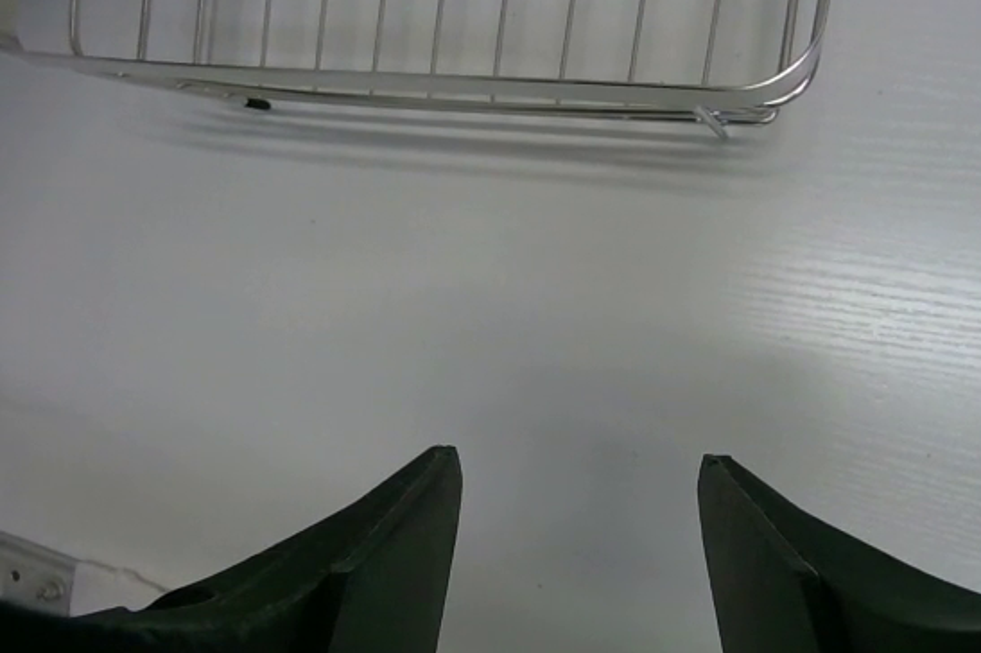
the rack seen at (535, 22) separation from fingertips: 0.241 meters
